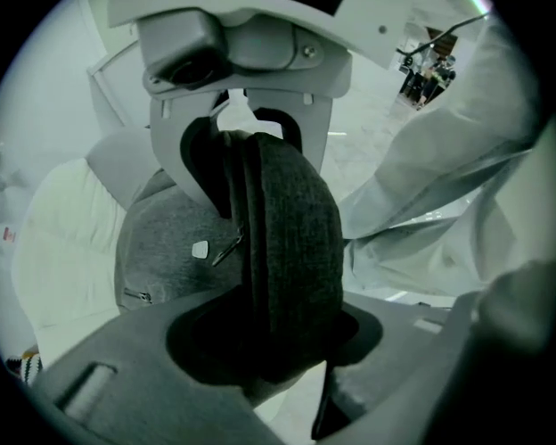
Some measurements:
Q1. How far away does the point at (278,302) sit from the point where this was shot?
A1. 66 millimeters

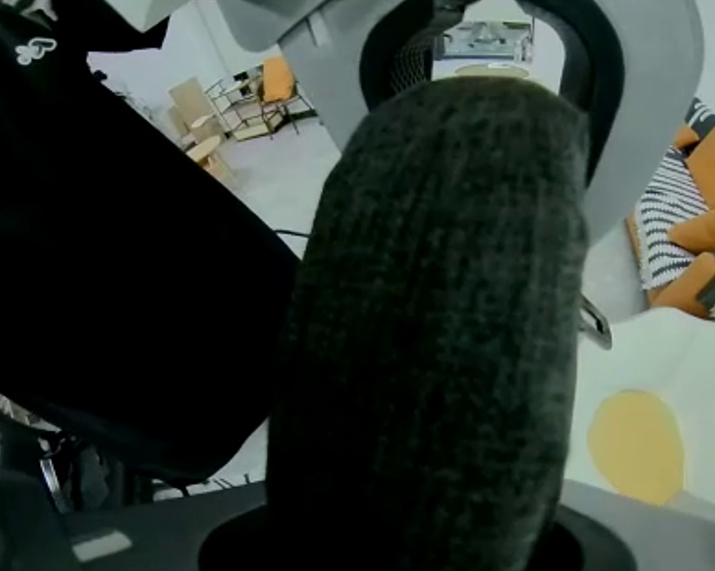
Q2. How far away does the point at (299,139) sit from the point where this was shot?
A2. 2890 millimeters

